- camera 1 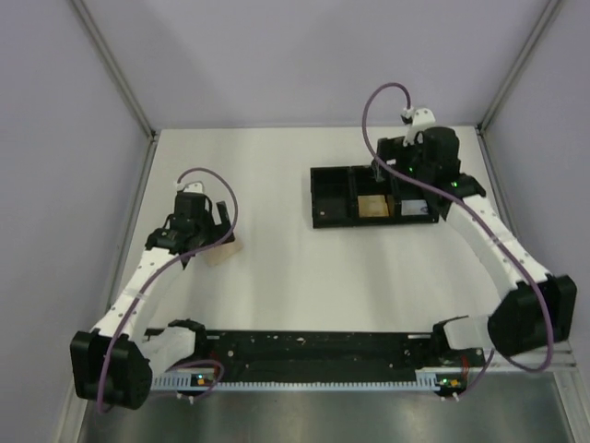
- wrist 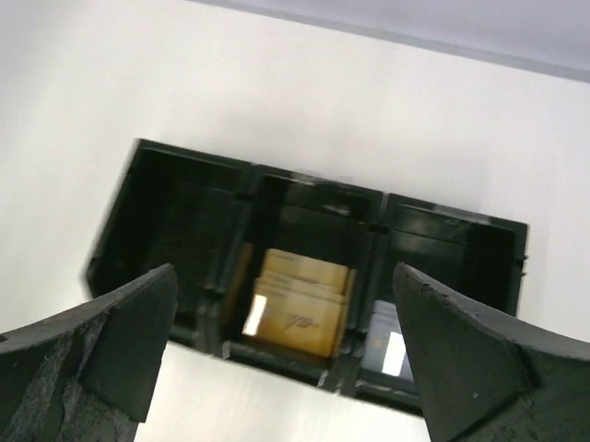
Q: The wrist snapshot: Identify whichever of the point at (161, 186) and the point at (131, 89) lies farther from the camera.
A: the point at (131, 89)
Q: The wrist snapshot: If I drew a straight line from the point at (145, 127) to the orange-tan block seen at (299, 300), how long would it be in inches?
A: 11.2 inches
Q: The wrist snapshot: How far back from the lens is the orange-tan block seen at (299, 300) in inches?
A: 14.6 inches
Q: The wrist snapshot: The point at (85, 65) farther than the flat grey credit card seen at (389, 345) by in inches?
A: 4.9 inches
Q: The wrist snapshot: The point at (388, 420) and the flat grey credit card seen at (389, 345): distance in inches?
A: 2.7 inches
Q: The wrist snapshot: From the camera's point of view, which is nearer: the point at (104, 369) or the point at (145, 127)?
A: the point at (104, 369)
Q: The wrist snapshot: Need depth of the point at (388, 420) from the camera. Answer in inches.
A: 13.4 inches
